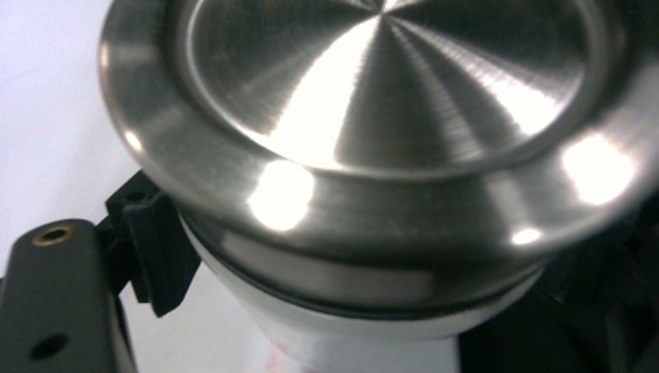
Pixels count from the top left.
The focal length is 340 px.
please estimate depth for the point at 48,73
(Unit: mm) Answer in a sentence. The point at 48,73 is at a depth of 294 millimeters.
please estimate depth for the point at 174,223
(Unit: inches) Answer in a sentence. The depth of the point at 174,223 is 3.2 inches.
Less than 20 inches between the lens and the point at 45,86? yep
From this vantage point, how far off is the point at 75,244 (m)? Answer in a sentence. From where the picture was taken, the point at 75,244 is about 0.068 meters away.
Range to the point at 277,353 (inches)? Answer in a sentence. The estimated depth of the point at 277,353 from the camera is 7.5 inches.
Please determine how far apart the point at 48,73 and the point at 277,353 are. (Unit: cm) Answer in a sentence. The real-world distance between the point at 48,73 and the point at 277,353 is approximately 30.9 centimeters.
